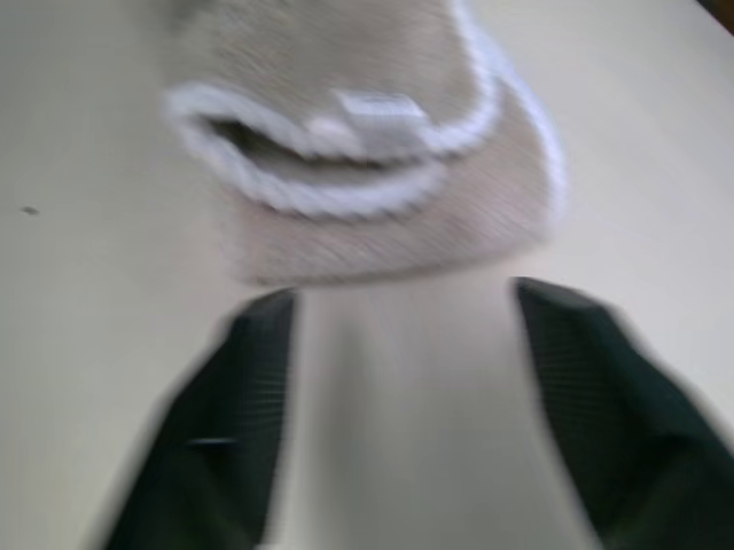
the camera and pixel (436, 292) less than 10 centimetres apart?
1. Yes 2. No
2
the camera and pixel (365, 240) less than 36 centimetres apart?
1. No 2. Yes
2
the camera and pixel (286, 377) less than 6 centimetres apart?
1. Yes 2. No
2
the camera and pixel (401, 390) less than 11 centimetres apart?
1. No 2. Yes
1
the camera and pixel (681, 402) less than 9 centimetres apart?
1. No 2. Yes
2
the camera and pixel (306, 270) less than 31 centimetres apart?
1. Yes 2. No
1
